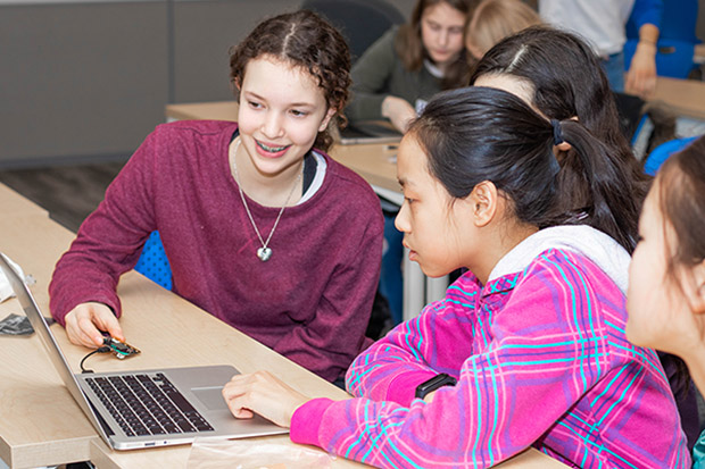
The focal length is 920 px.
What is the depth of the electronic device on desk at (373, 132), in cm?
288.5
